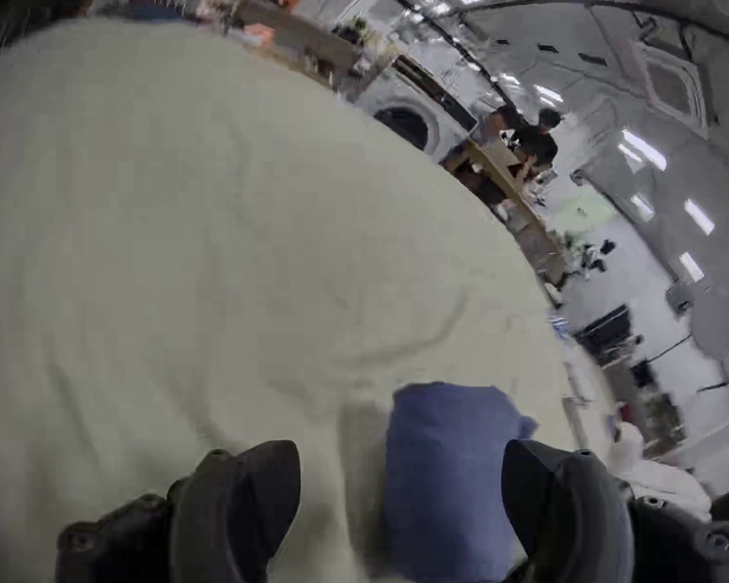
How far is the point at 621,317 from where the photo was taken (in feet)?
10.649

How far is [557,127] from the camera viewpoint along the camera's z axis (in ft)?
15.812

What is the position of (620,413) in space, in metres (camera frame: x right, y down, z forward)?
(3.105, 1.440, 2.136)

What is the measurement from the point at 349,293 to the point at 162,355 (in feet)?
0.482

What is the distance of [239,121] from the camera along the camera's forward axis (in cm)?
28.1

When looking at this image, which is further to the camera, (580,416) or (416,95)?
(416,95)

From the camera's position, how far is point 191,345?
12.5cm

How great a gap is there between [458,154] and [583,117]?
6.174 meters

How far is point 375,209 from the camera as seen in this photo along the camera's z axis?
351 millimetres

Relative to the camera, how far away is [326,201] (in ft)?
0.944

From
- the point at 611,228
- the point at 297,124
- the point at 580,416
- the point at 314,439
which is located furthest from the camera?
the point at 611,228

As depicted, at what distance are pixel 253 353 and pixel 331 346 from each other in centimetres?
5.5

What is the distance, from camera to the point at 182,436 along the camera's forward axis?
9.6 centimetres

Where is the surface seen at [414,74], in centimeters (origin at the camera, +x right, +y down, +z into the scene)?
(20.2, -105.2, 106.2)

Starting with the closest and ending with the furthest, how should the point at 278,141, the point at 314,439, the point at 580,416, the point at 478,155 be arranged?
the point at 314,439 → the point at 278,141 → the point at 580,416 → the point at 478,155

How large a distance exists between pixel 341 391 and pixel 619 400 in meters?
3.949

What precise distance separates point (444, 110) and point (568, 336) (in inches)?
48.17

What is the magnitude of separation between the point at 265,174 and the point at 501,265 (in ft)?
2.016

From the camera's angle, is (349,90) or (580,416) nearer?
(580,416)

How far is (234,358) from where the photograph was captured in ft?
0.447

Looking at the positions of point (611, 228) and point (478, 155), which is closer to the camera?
point (478, 155)

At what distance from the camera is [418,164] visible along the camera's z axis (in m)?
0.729

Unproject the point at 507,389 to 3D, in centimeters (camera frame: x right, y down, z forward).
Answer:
(18.6, 12.8, 31.3)
